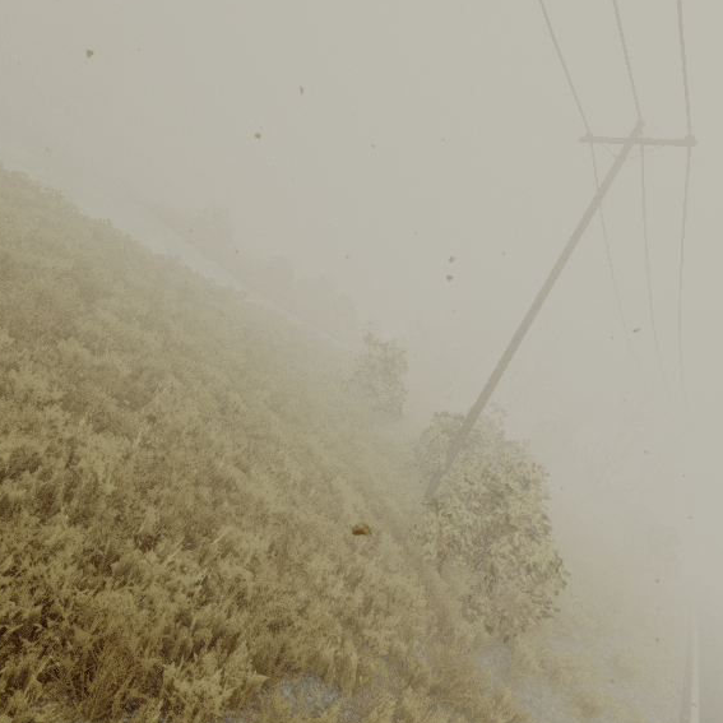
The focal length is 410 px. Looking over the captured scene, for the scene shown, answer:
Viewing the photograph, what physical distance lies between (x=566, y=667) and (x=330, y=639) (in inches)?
242

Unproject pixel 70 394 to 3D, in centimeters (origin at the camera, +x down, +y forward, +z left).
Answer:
(44, 539, 393)

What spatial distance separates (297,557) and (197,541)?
1264mm

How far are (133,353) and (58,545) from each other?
15.9ft

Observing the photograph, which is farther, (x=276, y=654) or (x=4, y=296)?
(x=4, y=296)

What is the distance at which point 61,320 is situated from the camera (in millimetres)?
6814

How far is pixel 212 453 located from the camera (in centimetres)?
641

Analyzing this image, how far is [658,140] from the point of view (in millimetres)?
11454

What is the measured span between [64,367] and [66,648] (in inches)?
165

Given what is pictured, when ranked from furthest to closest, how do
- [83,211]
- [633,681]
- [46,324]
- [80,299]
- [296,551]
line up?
[83,211], [633,681], [80,299], [46,324], [296,551]

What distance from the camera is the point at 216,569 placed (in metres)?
4.78

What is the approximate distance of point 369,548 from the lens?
25.9 feet

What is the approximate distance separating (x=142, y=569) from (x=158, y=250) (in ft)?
59.7

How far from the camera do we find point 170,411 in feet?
21.5

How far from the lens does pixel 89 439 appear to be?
16.1 feet

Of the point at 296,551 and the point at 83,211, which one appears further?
the point at 83,211

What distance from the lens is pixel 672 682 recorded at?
11.8 metres

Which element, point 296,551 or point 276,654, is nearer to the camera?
point 276,654

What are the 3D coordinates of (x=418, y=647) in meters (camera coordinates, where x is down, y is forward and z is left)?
(4.17, 6.12, -0.83)

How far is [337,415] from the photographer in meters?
13.2

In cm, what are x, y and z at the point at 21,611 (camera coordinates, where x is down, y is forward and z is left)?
(197, 318, 269)

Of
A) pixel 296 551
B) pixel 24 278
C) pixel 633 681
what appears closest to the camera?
pixel 296 551
